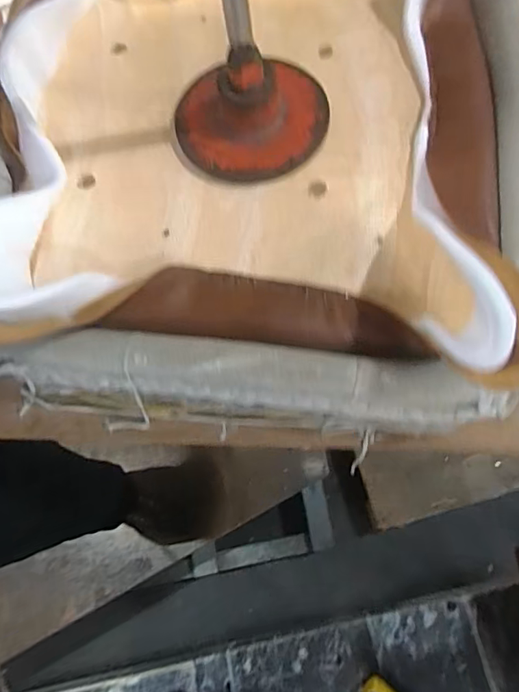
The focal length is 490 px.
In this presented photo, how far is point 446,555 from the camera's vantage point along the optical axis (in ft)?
3.937

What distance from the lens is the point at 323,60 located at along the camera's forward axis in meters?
0.493

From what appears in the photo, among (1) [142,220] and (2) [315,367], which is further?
(1) [142,220]

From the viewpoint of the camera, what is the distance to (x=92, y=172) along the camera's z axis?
47.4 centimetres

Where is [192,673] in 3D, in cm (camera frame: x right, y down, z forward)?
(-8.5, 41.5, 62.2)

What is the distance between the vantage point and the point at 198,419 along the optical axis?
1.409 ft

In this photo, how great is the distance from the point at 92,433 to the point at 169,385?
0.092 metres

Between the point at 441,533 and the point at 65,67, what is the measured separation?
4.235 feet

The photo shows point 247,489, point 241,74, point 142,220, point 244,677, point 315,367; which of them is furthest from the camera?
point 247,489

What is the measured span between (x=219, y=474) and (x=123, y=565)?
303 mm

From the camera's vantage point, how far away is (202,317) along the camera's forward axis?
0.422 meters

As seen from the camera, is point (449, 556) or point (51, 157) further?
point (449, 556)

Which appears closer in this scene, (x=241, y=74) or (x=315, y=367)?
(x=315, y=367)

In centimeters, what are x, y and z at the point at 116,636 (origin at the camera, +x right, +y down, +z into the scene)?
(-37.4, 76.5, 130.1)

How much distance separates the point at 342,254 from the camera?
0.425 m

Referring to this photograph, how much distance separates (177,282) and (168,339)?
0.192 feet

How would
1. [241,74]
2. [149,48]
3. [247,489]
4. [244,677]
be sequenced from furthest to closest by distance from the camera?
[247,489]
[244,677]
[149,48]
[241,74]

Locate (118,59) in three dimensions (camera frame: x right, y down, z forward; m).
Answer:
(-0.148, -0.303, 0.522)

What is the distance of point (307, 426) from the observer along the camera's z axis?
1.378 feet

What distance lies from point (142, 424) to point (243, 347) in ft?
0.396

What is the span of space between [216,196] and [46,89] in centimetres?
22.3

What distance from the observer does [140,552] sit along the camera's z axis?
1141 millimetres

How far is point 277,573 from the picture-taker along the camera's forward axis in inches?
52.04
